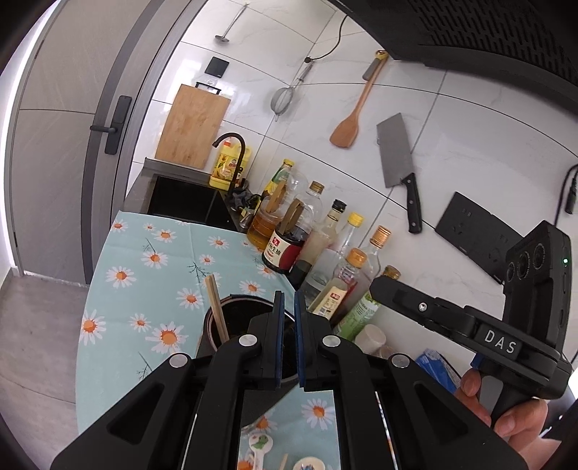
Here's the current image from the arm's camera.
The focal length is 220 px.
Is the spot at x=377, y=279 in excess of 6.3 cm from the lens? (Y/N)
Y
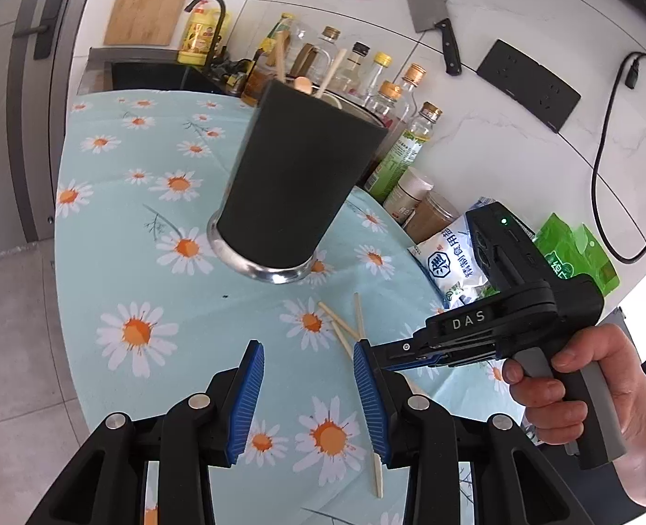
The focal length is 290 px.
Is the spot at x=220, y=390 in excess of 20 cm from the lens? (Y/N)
N
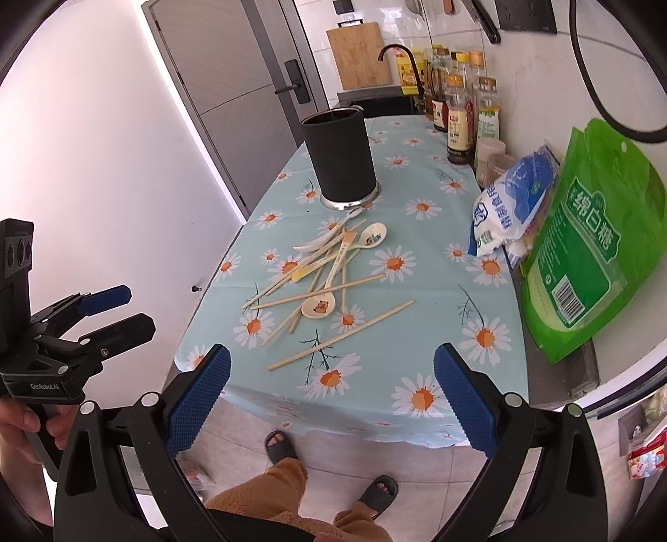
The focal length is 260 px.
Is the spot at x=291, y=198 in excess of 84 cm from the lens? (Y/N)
N
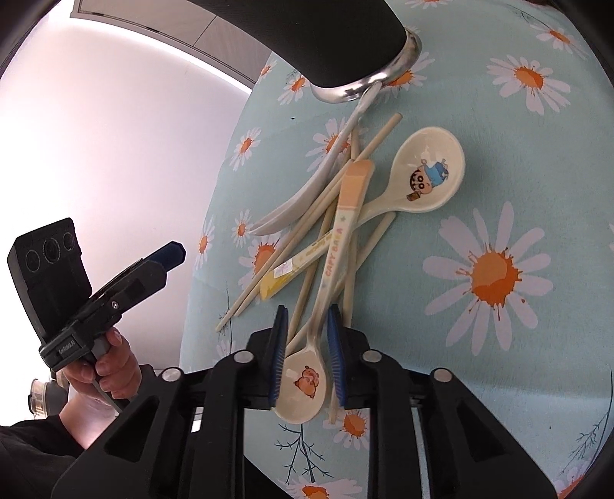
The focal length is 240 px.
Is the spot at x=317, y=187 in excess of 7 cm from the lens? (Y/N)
Y
